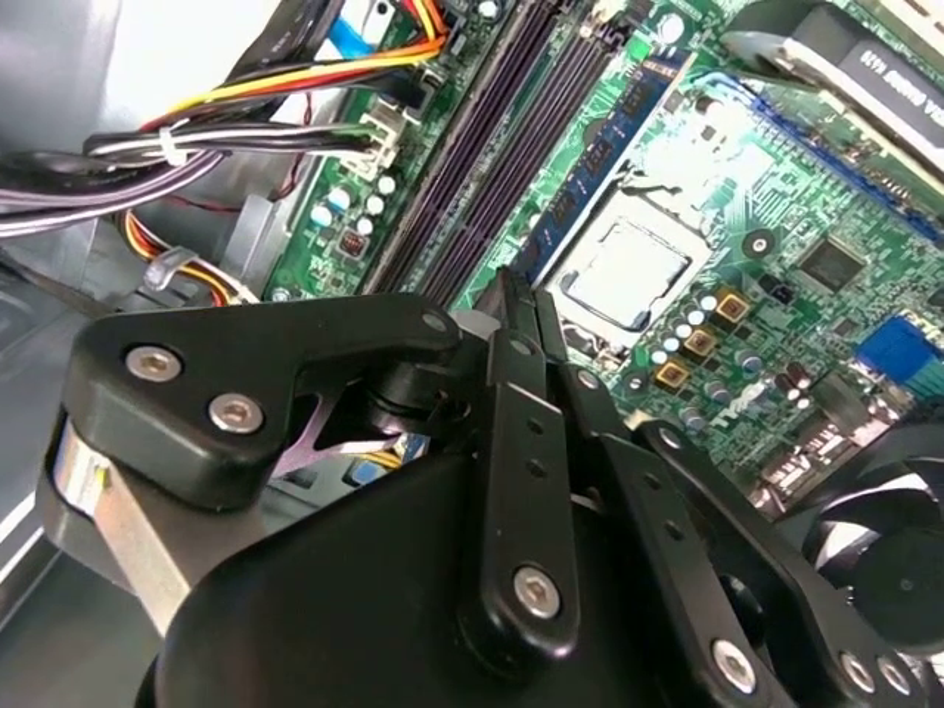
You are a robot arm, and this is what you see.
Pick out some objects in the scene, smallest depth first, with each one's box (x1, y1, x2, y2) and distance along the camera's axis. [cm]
1. multicolored cable bundle: [86, 0, 447, 307]; 15.7 cm
2. black cooling fan: [804, 462, 944, 658]; 18.6 cm
3. green computer motherboard: [267, 0, 944, 491]; 22.0 cm

